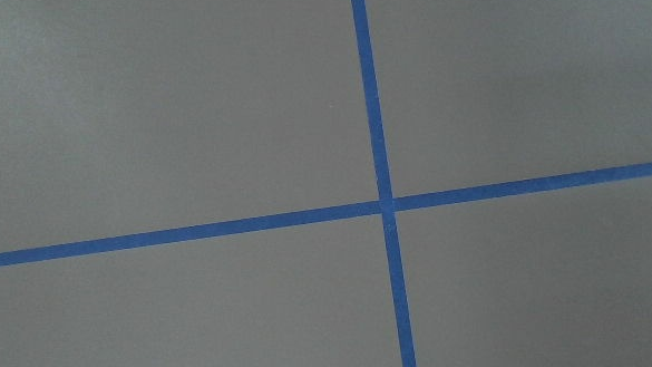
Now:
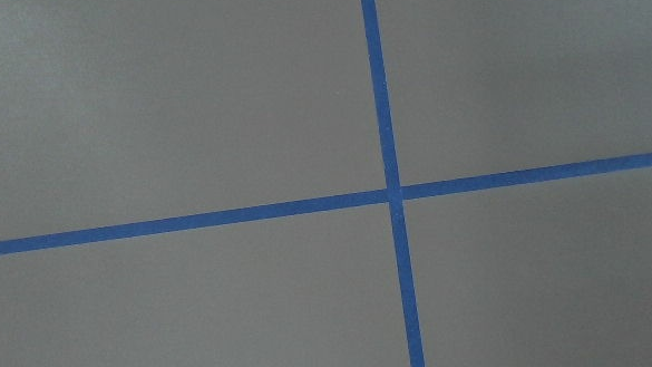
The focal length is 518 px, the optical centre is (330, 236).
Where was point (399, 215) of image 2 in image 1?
[391, 226]
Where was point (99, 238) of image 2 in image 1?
[97, 249]
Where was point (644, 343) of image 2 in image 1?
[634, 350]
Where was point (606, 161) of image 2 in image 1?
[595, 172]
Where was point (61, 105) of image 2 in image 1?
[60, 119]
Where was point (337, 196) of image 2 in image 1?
[330, 208]
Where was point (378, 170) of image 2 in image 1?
[371, 181]
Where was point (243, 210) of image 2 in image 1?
[239, 221]
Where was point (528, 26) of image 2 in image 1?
[518, 40]
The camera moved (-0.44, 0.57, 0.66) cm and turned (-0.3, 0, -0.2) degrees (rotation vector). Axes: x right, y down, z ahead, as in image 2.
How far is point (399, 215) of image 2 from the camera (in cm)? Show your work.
Match in image 1: (391, 226)
Lens distortion: small
Without the rotation = (391, 226) rotated by (0.3, 0, 0.2) degrees = (391, 223)
Disparity in x = 391 - 399 = -8 px, too small to triangulate
Estimated depth ~ 37.3 cm
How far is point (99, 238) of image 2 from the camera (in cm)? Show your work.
Match in image 1: (97, 249)
Lens distortion: small
Without the rotation = (97, 249) rotated by (0.3, 0, 0.2) degrees = (97, 245)
Disparity in y = 245 - 238 = 7 px, too small to triangulate
Estimated depth ~ 38.1 cm
